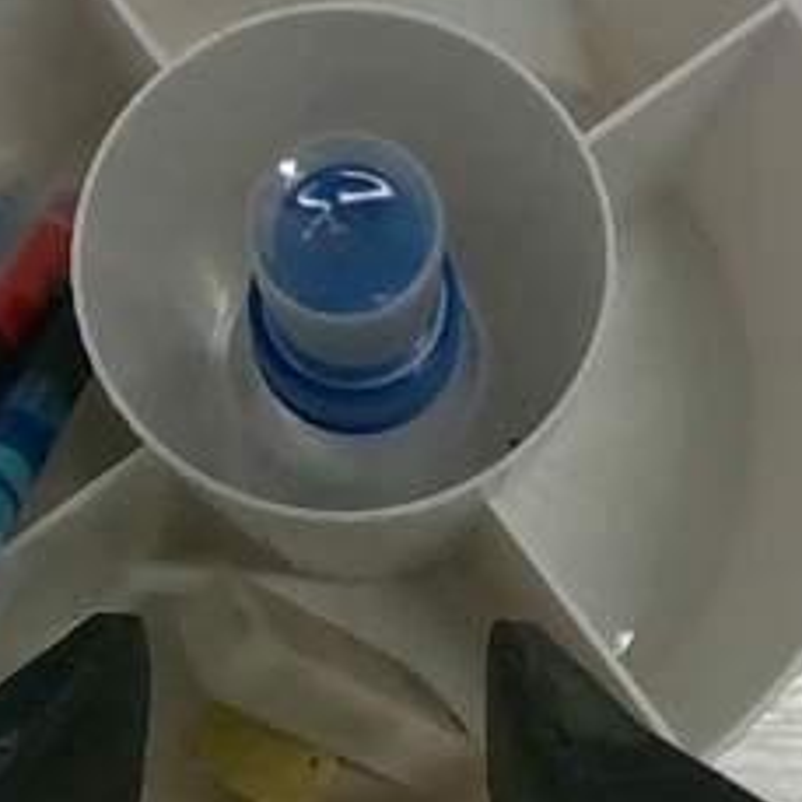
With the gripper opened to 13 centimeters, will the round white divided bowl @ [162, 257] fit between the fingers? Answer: Yes
